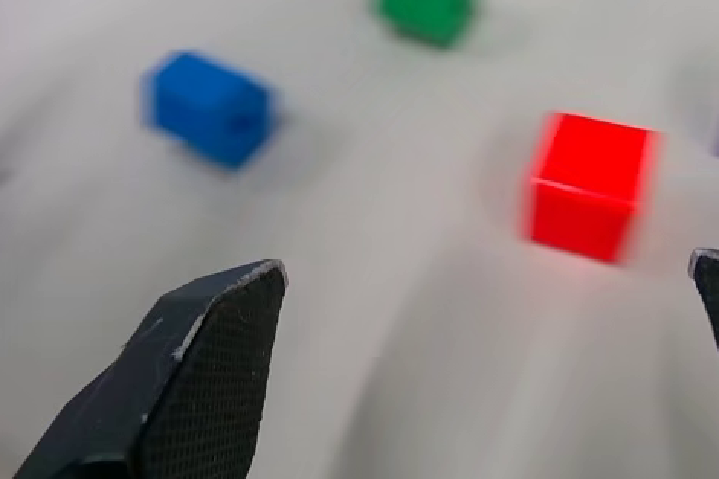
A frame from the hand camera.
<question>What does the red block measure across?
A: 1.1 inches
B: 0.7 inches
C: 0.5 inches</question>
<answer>A</answer>
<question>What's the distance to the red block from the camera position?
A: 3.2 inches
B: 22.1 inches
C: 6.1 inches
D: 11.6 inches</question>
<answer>C</answer>
